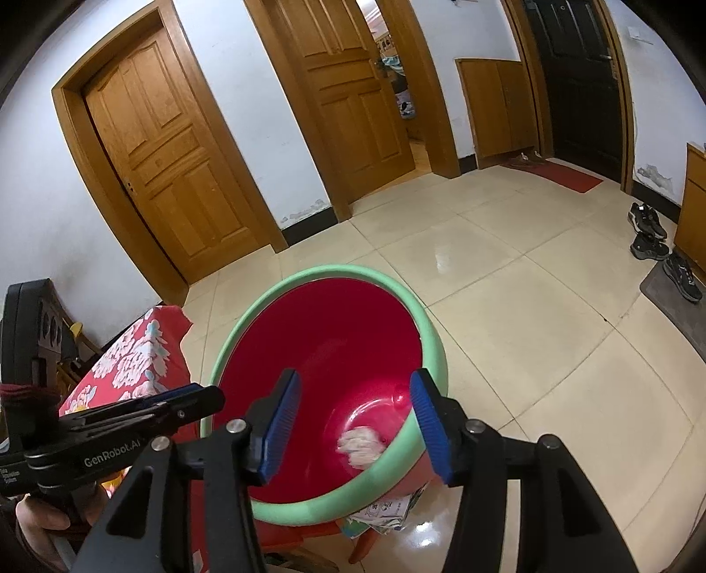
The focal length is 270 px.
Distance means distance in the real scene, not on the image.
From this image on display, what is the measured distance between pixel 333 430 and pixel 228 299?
1.31 metres

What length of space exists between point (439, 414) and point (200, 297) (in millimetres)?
1902

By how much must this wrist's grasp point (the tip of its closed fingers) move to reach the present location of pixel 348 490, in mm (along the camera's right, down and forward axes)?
(-4, 70, 2)

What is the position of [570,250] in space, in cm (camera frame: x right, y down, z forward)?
(95.0, -24.4, 89.1)

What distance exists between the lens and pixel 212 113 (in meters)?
1.04

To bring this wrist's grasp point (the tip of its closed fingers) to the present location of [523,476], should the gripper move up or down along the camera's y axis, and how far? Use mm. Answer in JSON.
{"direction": "down", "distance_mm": 21}

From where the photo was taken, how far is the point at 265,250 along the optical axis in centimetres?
178.3

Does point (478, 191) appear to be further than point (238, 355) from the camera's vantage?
Yes

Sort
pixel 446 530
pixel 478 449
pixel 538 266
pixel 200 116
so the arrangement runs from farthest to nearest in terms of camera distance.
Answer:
pixel 200 116 > pixel 538 266 > pixel 446 530 > pixel 478 449

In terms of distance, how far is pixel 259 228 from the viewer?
1745 mm

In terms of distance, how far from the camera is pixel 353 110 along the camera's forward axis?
5.069 feet

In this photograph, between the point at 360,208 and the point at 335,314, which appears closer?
the point at 335,314

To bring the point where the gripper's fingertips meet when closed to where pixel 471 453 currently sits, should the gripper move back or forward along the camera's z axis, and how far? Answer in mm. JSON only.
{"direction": "back", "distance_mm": 60}

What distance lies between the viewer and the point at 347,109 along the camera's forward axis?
1.52 metres

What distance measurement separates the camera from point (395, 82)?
7.157ft

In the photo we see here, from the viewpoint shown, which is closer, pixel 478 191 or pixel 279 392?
pixel 279 392

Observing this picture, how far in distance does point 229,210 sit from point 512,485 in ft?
6.53

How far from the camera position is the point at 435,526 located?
44.4 cm

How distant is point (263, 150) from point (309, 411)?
142.9 cm

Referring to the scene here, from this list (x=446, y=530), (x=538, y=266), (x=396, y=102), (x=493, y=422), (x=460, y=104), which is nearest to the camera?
(x=446, y=530)

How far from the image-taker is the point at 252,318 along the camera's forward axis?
30.4 centimetres

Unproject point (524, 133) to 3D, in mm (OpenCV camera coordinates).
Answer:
(1404, -1418, 1561)

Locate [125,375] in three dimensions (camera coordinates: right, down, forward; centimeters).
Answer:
(-33.3, 10.1, 28.2)

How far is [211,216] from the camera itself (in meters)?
1.60

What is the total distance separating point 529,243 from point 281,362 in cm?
115.7

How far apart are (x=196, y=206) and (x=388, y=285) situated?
5.957 ft

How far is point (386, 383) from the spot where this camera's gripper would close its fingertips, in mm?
309
